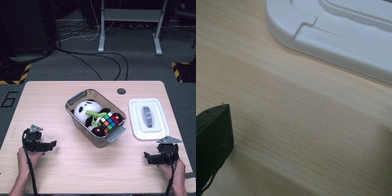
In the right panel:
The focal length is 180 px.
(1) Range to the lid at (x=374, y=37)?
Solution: 12.0 centimeters
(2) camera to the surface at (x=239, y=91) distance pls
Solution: 11.6 centimeters
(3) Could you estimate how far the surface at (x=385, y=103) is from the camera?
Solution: 10.7 centimeters
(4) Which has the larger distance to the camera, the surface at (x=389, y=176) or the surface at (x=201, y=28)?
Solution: the surface at (x=201, y=28)
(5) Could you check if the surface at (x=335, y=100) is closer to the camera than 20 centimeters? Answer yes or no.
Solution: yes
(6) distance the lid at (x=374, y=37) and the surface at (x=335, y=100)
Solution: 5.4 centimeters
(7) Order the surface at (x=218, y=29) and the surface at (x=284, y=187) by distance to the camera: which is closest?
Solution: the surface at (x=284, y=187)
